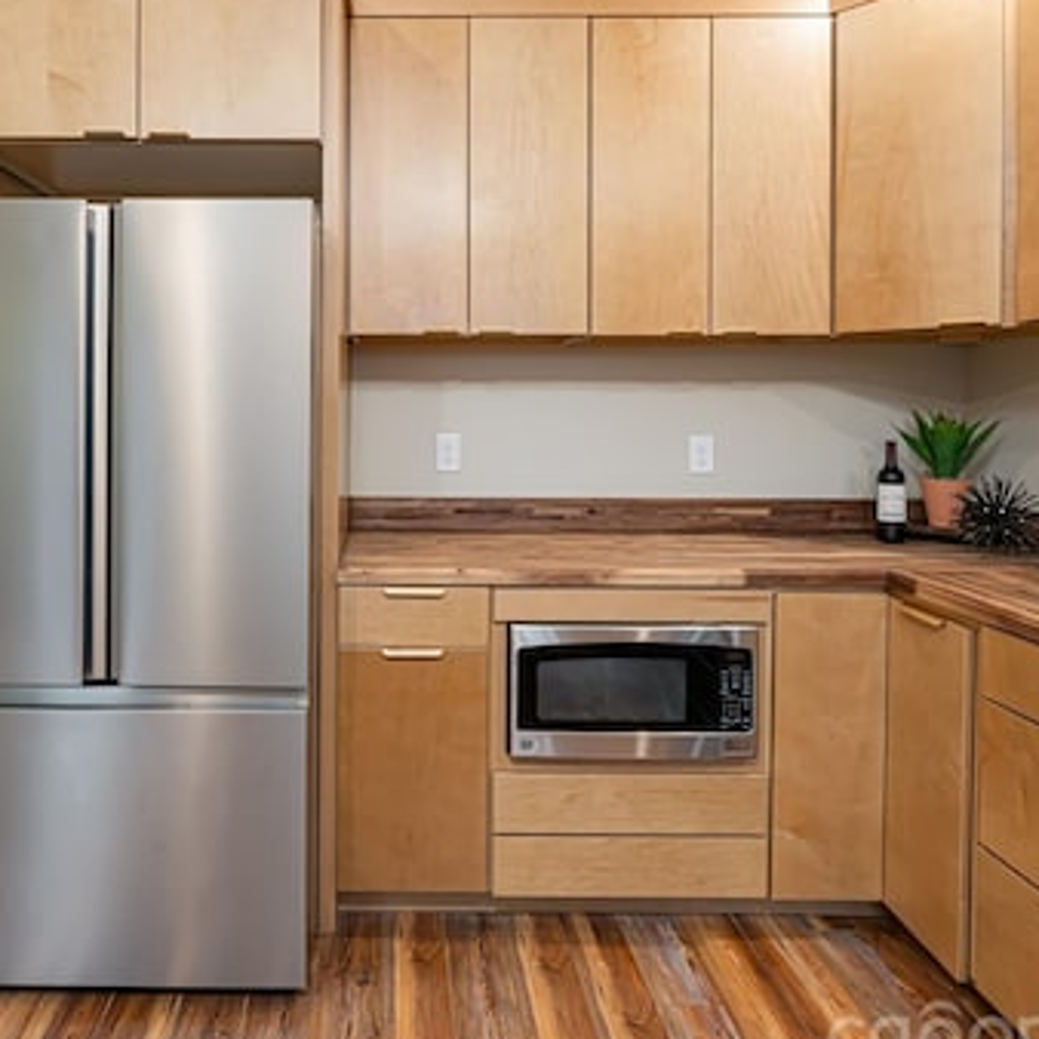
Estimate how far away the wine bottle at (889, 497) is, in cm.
295.1
